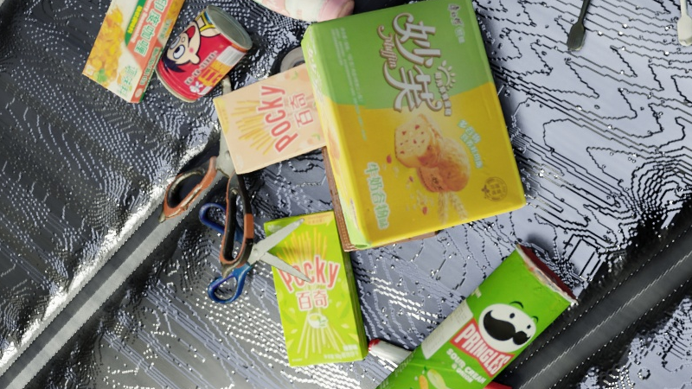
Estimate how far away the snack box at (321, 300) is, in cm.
83.9
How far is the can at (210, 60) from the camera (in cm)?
87.3
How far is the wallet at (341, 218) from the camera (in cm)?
81.0
